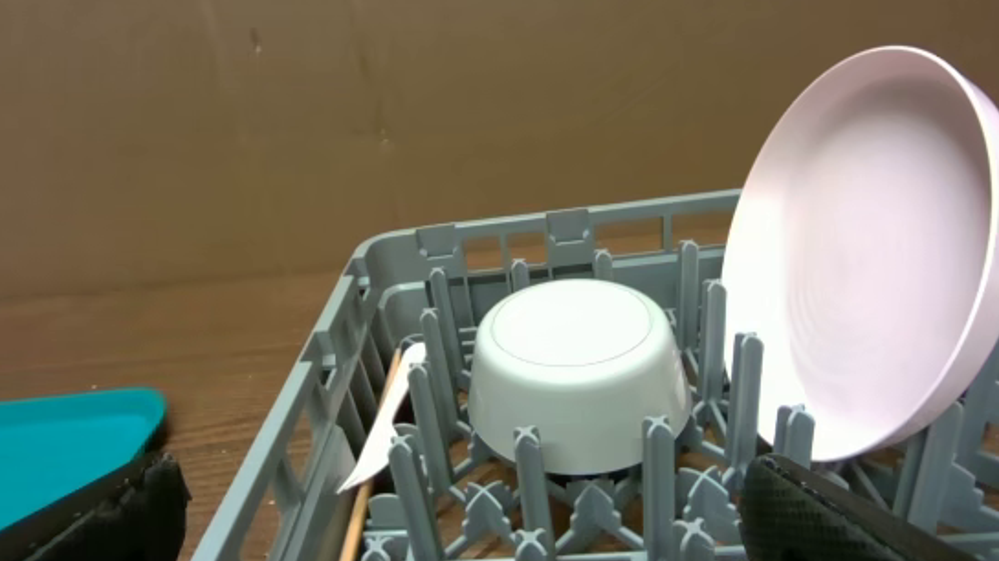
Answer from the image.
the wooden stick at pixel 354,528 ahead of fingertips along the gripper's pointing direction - 14.0cm
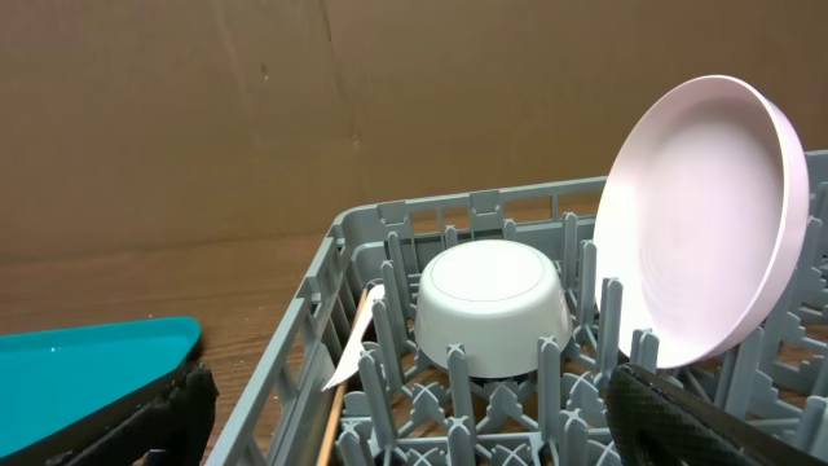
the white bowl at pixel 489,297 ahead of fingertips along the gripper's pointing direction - 16.0cm
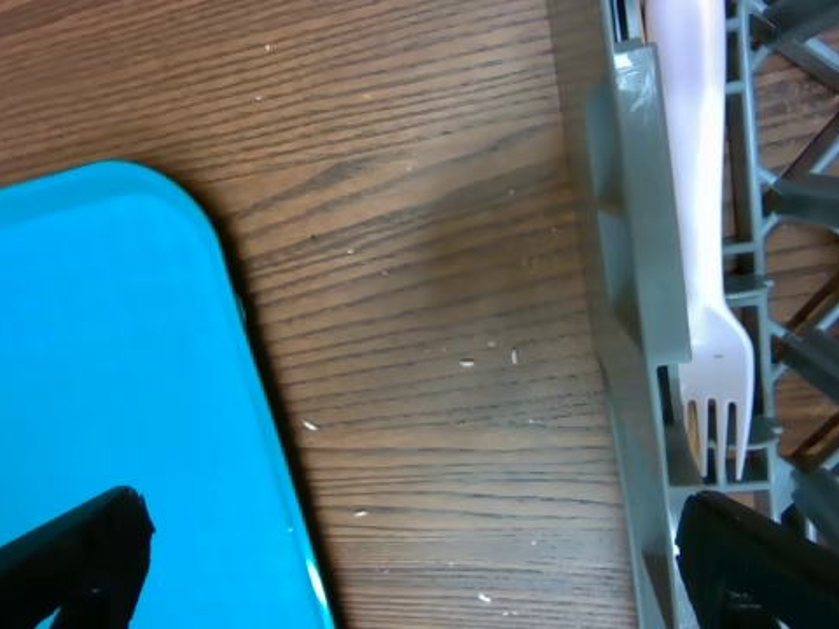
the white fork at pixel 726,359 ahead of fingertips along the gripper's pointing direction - 8.6cm
